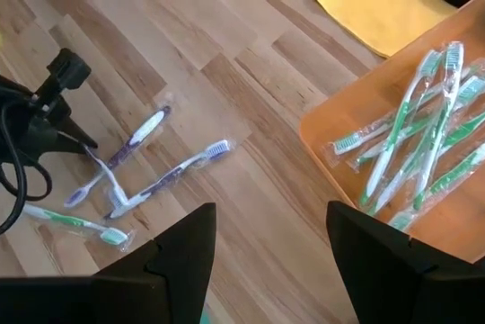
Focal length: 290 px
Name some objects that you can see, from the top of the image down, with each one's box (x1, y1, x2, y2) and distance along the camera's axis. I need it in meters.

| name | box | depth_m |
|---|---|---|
| yellow cloth | [318, 0, 456, 56] | 0.353 |
| green toothbrush | [413, 41, 464, 210] | 0.304 |
| green toothbrush | [360, 50, 442, 205] | 0.309 |
| green toothbrush | [22, 204, 129, 246] | 0.363 |

